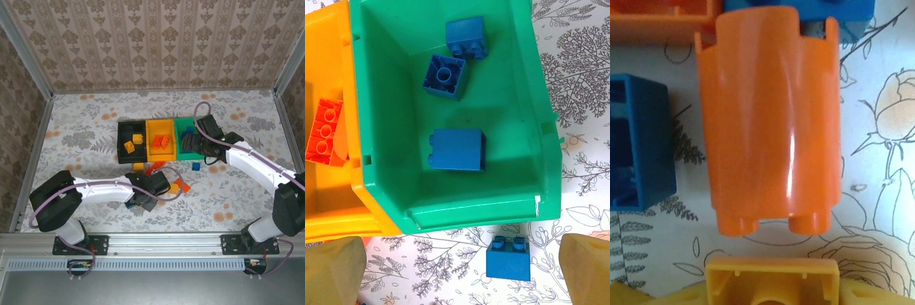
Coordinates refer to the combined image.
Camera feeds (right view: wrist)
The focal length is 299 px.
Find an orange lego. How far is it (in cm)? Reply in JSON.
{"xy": [768, 123], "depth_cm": 5.5}
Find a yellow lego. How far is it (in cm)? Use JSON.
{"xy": [772, 286], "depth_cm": 7.8}
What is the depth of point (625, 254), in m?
0.101
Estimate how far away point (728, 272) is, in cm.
8.1
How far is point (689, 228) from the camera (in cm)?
9.5
